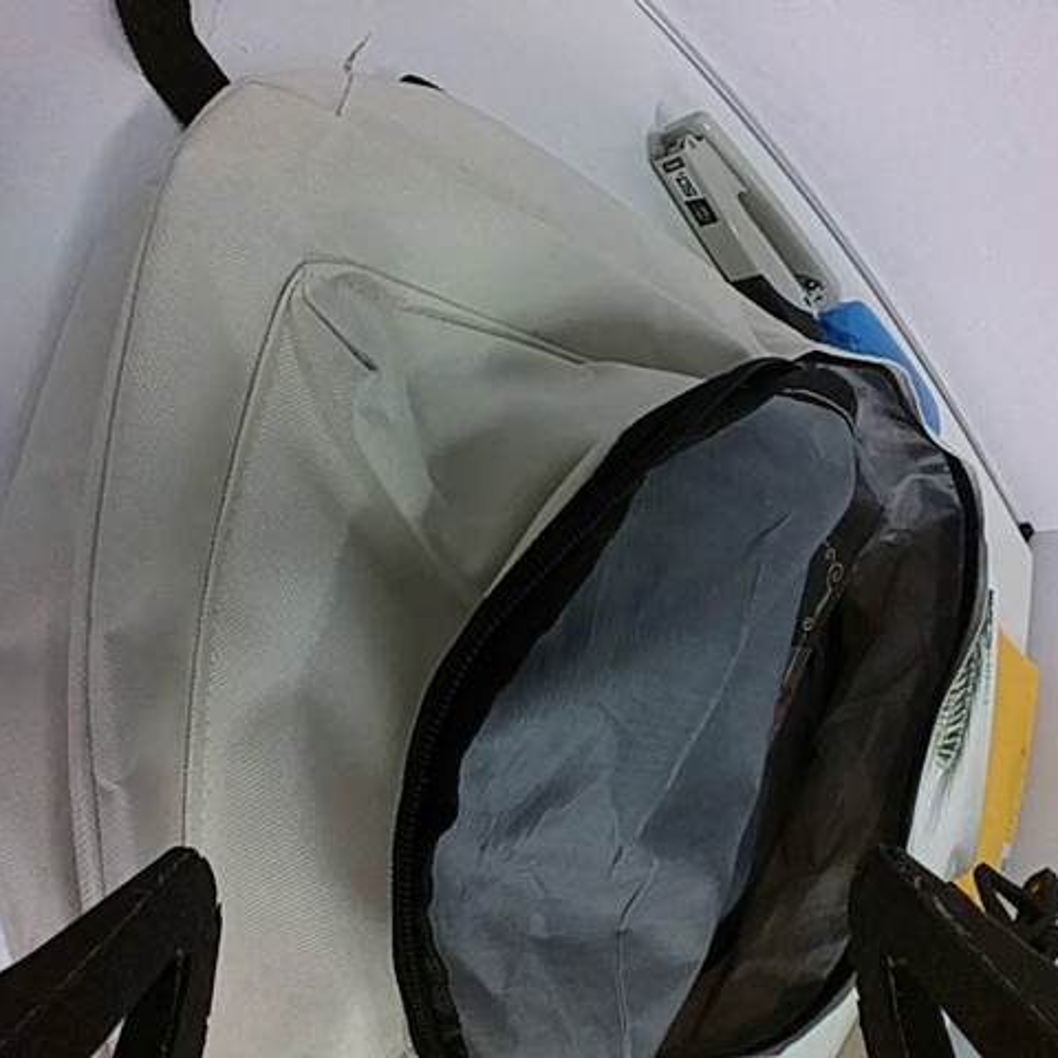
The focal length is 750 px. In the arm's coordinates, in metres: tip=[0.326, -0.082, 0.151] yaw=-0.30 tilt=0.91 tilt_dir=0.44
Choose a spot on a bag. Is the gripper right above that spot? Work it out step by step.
Bag: pixel (457, 574)
Spot straight below the gripper: (291, 782)
Error right in the picture ~ 0.030 m
Error up in the picture ~ 0.047 m
Picture right, in the arm's axes = (cos(yaw), sin(yaw)) = (cos(-0.30), sin(-0.30)) = (0.955, -0.296)
Picture up, in the arm's axes = (-sin(yaw), cos(yaw)) = (0.296, 0.955)
Move = error right * picture right + error up * picture up = 0.030 * (0.955, -0.296) + 0.047 * (0.296, 0.955) = (0.043, 0.036) m
New position = tip + move = (0.326, -0.082) + (0.043, 0.036) = (0.369, -0.046) m
Distance to move = sqrt(0.043**2 + 0.036**2) = 0.056 m
Lined up (within 0.02 m)? 0.056 >= 0.02, so no
